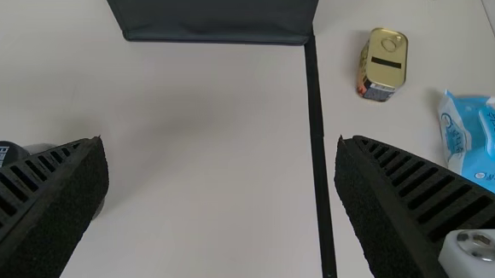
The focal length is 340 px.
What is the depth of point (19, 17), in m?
0.552
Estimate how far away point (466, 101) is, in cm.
46.0
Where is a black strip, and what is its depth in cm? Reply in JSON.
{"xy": [311, 72], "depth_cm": 51.7}
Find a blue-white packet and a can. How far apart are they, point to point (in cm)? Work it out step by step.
Blue-white packet: pixel (477, 125), depth ≈ 42.2 cm
Can: pixel (384, 56), depth ≈ 47.5 cm
Gap across the image ≈ 13.9 cm
Depth gap = 47.5 − 42.2 = 5.3 cm
Distance = √(gap across the image² + depth gap²) = √(13.9² + 5.3²) = 14.9 cm
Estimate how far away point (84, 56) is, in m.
0.521
